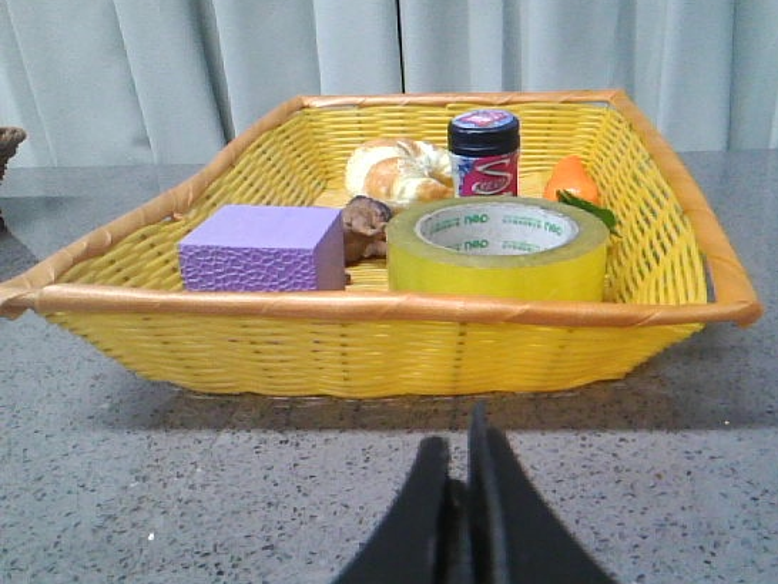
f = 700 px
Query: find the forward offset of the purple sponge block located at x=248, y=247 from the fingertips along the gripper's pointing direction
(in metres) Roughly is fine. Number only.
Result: 0.21
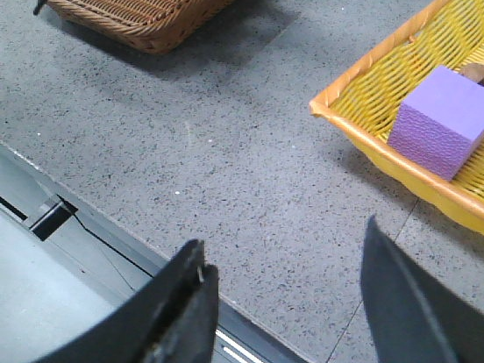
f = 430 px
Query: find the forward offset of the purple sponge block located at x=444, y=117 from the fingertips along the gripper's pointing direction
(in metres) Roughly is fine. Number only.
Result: 0.21
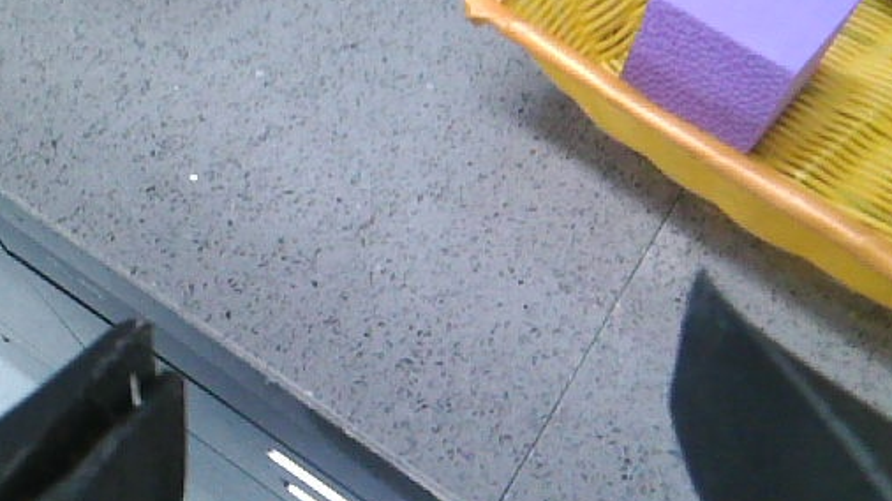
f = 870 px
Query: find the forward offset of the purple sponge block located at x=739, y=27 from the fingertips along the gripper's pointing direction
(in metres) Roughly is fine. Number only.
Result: 0.21
